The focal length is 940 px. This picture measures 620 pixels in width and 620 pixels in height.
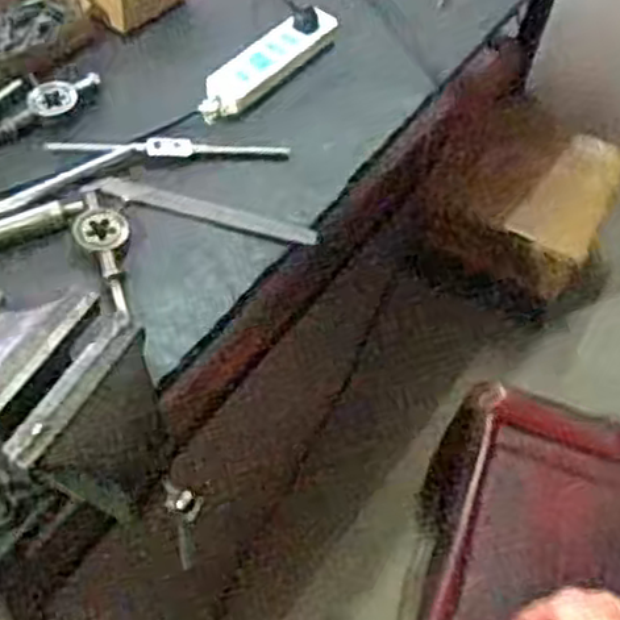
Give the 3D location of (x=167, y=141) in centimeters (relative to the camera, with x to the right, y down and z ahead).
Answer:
(-16.9, -20.0, 110.0)

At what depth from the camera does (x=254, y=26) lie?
1233 millimetres

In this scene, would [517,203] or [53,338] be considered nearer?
[53,338]

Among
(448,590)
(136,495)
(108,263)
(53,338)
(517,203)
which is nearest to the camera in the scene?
(53,338)

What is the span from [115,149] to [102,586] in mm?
642

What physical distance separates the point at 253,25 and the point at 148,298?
1.460ft

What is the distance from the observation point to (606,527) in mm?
1187

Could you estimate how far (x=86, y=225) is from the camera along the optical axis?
1.00 meters

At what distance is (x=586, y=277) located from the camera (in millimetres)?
1651

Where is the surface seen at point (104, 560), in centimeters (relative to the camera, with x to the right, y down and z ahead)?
(-29.5, 35.8, 134.6)

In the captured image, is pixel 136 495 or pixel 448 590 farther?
pixel 136 495

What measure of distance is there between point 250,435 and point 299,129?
0.50m

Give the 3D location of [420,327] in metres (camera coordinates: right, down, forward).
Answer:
(0.186, 0.028, 1.652)

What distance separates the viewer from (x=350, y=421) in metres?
1.48

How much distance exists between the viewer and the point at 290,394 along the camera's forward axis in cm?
145.7

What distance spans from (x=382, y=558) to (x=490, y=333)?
0.46m

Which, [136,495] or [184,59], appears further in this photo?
[136,495]

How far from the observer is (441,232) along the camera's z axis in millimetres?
1639

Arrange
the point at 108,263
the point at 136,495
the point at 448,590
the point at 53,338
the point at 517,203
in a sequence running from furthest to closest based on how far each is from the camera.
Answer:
the point at 517,203 → the point at 136,495 → the point at 448,590 → the point at 108,263 → the point at 53,338

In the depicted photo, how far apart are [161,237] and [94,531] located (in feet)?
1.72

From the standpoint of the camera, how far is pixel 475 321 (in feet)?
5.48

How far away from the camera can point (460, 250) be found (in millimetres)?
1646

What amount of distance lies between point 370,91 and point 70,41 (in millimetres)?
395
